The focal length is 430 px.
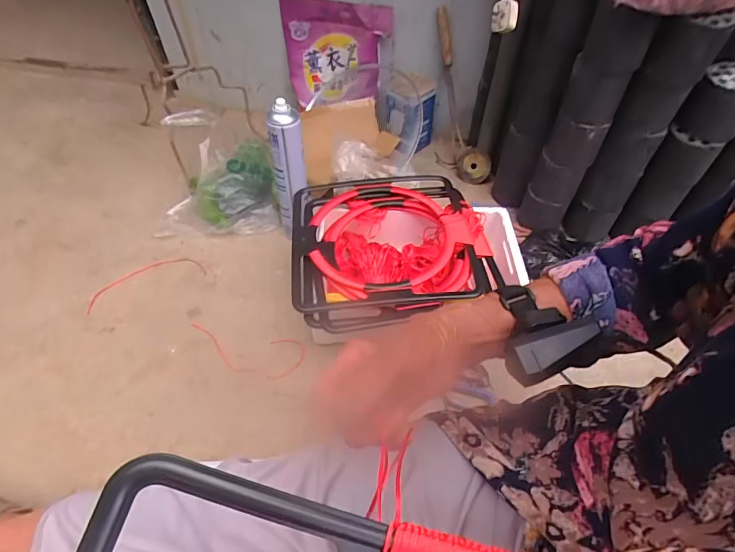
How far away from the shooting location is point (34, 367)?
2.672 ft

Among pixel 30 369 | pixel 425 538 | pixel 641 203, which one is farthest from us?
pixel 641 203

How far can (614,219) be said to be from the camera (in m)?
0.956

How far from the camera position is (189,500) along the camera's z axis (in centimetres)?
40.1

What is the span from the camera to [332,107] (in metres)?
1.214

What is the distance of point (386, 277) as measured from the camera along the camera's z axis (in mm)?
887

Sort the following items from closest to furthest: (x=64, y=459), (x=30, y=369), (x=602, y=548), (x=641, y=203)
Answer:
(x=602, y=548) → (x=64, y=459) → (x=30, y=369) → (x=641, y=203)

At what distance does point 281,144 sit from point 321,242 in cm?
22.0

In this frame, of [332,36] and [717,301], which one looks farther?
[332,36]

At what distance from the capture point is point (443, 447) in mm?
372

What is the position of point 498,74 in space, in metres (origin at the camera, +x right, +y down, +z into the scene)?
(0.293, -0.447, 0.985)

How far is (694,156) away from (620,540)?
86.9 cm

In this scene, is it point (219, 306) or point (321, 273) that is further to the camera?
point (219, 306)

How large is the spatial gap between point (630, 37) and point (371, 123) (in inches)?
26.15

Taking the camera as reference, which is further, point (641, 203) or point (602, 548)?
point (641, 203)

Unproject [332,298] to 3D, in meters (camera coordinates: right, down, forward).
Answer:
(-0.060, 0.041, 0.756)

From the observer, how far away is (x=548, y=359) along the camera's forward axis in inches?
12.11

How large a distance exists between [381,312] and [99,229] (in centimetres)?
81.0

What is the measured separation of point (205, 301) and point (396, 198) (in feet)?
1.509

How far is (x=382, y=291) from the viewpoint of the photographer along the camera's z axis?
2.408 ft

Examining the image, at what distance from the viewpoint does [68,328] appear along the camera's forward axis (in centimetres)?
88.1

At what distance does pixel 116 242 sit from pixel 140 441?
53.3 cm

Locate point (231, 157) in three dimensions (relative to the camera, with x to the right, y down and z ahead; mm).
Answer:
(-335, -290, 1098)
